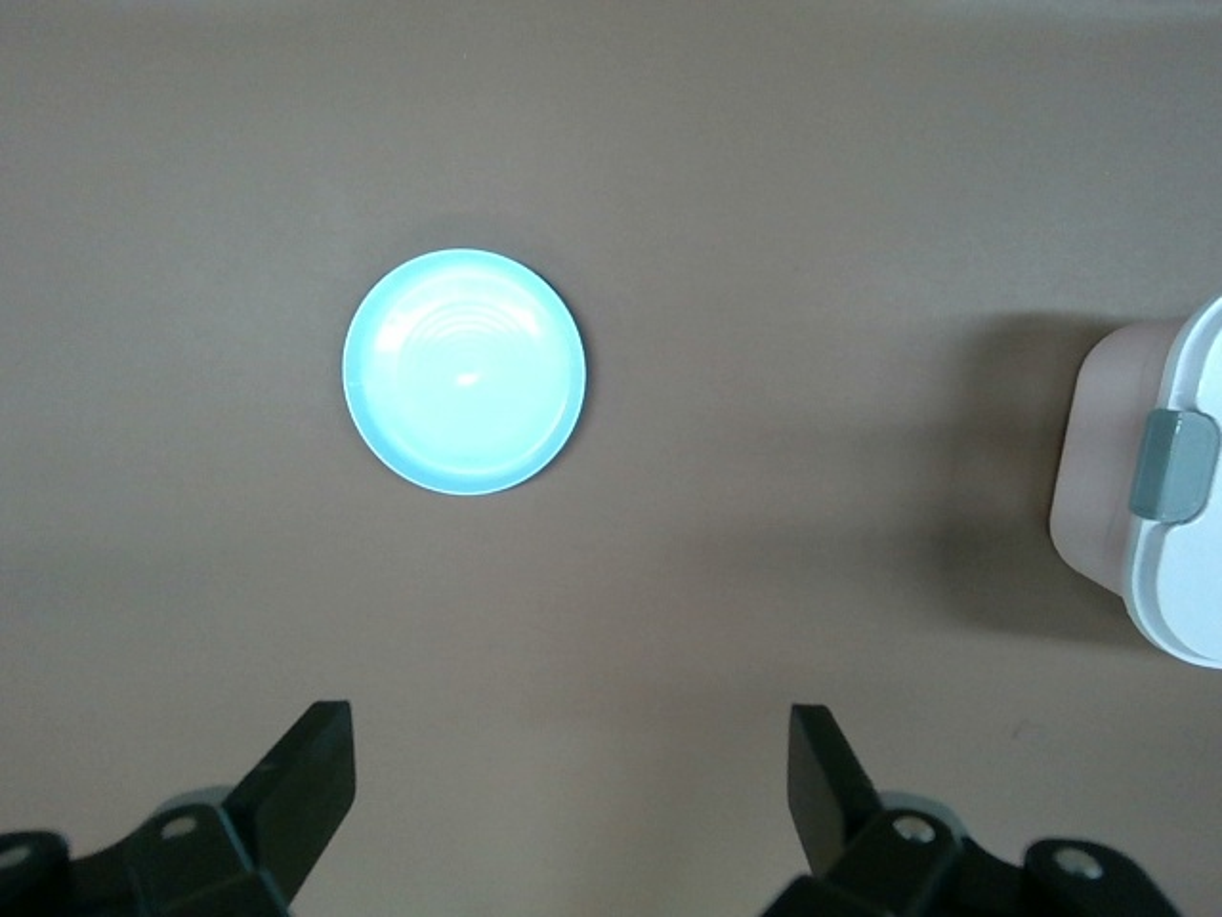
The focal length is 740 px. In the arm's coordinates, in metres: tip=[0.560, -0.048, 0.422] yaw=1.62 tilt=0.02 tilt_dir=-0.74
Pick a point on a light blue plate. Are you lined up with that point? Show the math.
Light blue plate: pixel (464, 358)
Going straight down, the gripper lands at: (612, 490)
Gap right in the picture ≈ -0.112 m
Gap up in the picture ≈ 0.107 m
Picture right, in the arm's axes = (cos(yaw), sin(yaw)) = (cos(1.62), sin(1.62)) = (-0.049, 0.999)
Picture up, in the arm's axes = (-sin(yaw), cos(yaw)) = (-0.999, -0.049)
Move = gap right * picture right + gap up * picture up = -0.112 * (-0.049, 0.999) + 0.107 * (-0.999, -0.049) = (-0.101, -0.117) m
New position = tip + move = (0.560, -0.048) + (-0.101, -0.117) = (0.459, -0.165) m
Distance to move = sqrt((-0.101)^2 + (-0.117)^2) = 0.155 m
Lined up (within 0.02 m)? 0.155 >= 0.02, so no
